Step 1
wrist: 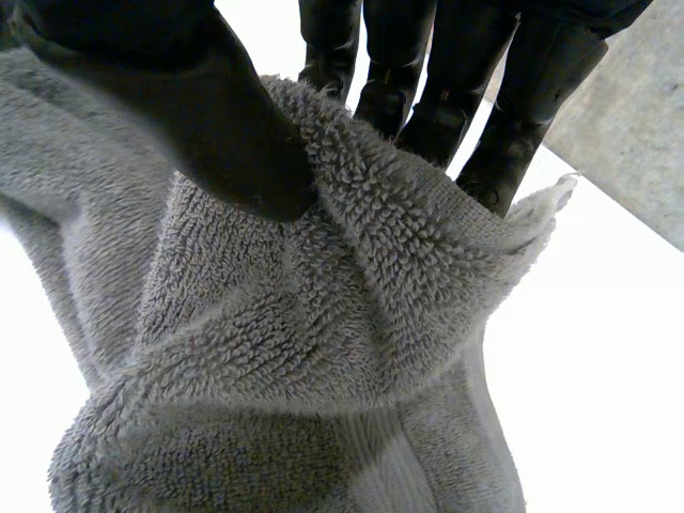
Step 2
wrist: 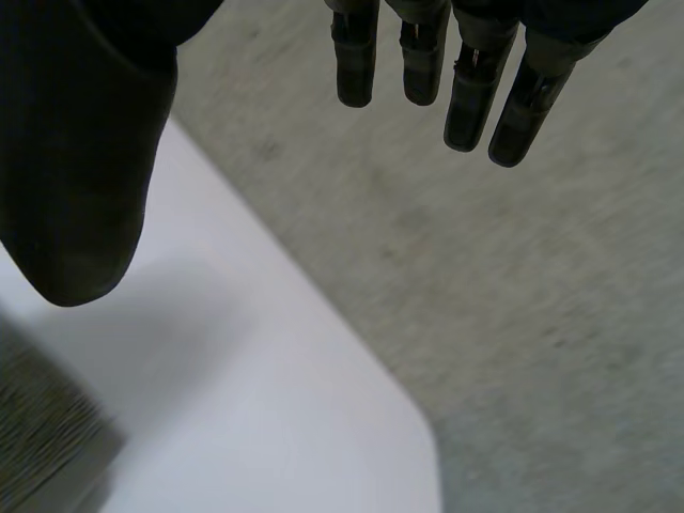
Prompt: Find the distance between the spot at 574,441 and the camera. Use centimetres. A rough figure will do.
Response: approximately 58 cm

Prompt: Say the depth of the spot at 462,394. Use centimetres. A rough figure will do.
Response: approximately 59 cm

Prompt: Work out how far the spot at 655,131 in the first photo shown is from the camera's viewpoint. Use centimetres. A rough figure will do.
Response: approximately 56 cm

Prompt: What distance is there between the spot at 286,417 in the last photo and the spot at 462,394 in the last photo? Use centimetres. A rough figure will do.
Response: approximately 29 cm

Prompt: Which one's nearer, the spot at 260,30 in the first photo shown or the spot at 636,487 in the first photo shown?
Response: the spot at 636,487 in the first photo shown

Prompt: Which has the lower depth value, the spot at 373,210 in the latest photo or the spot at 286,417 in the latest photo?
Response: the spot at 286,417 in the latest photo

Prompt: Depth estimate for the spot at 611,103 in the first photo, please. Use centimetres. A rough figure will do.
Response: approximately 59 cm

